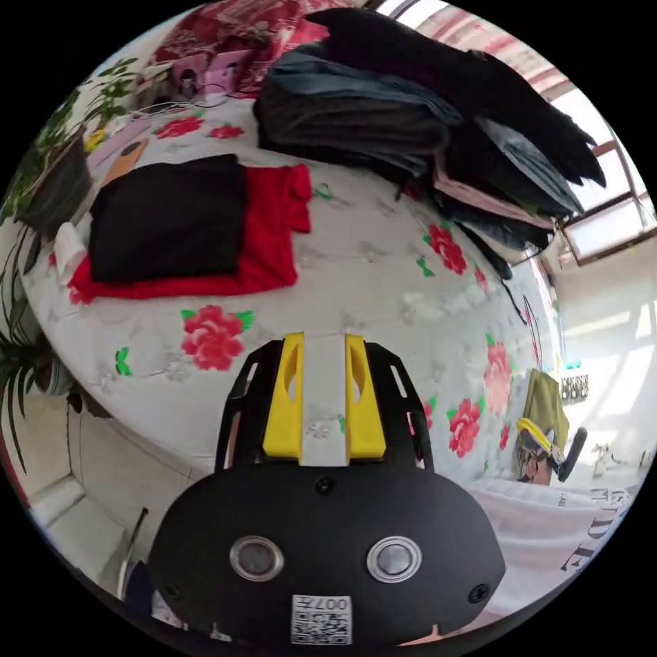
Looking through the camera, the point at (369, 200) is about 13.7 in away.
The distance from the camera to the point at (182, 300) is 8.0 in.
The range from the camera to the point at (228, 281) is 8.4 in.
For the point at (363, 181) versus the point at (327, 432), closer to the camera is the point at (327, 432).
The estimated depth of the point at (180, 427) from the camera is 6.8 in.
